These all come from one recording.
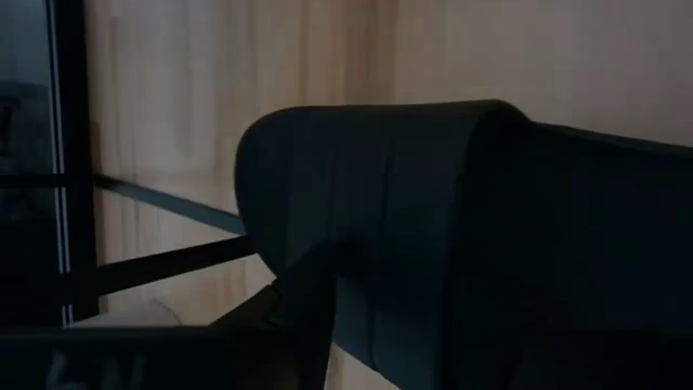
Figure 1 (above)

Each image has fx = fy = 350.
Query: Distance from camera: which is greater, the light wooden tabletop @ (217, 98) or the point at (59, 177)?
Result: the point at (59, 177)
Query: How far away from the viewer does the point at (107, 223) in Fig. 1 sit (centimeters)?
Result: 28.3 cm
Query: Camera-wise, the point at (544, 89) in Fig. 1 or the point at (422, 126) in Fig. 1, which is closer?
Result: the point at (422, 126) in Fig. 1
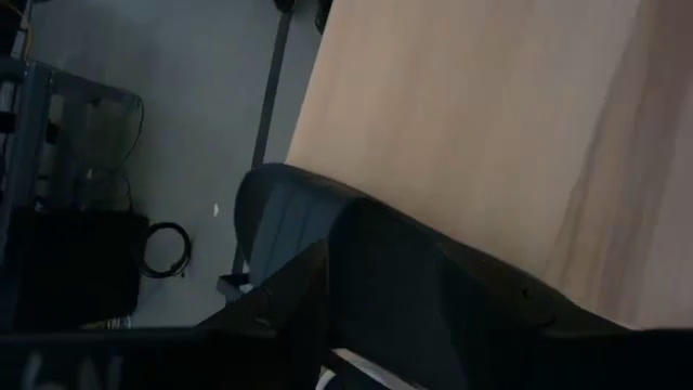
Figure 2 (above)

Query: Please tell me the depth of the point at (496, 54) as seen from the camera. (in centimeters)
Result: 20.3 cm
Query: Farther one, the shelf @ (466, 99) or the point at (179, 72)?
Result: the point at (179, 72)
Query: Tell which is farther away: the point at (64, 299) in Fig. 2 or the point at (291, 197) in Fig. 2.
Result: the point at (64, 299) in Fig. 2
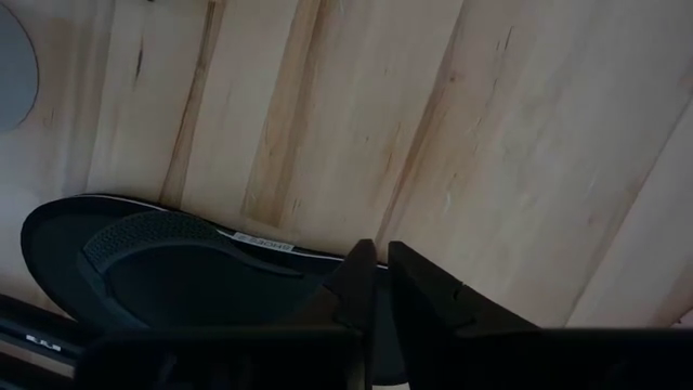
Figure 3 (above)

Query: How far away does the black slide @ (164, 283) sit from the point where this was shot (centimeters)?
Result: 20.5 cm
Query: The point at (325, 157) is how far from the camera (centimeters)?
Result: 22.4 cm
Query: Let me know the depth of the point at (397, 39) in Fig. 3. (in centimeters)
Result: 20.6 cm
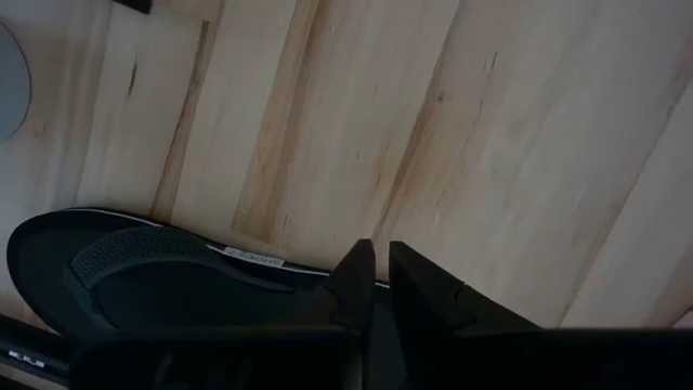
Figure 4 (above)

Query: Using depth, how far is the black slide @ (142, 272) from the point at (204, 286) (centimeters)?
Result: 3.4 cm
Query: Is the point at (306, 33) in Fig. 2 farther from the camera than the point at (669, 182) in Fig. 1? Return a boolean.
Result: true
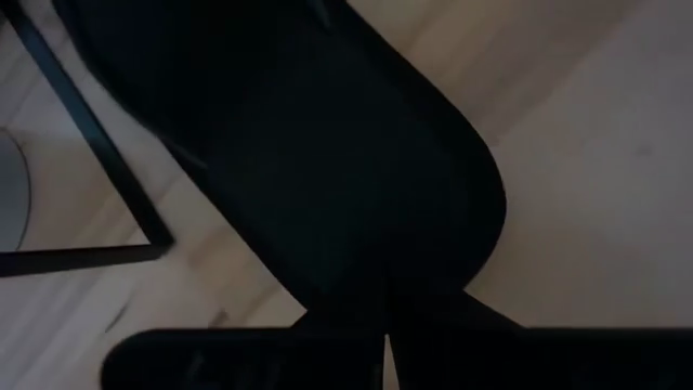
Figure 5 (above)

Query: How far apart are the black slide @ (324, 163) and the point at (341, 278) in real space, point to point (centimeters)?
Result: 4.3 cm
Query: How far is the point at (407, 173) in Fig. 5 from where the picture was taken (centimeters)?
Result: 12.4 cm
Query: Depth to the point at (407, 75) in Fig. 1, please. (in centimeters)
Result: 15.1 cm
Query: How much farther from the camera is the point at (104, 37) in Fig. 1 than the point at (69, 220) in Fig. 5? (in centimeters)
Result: 9.0 cm
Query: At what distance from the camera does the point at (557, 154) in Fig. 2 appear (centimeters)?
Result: 18.3 cm
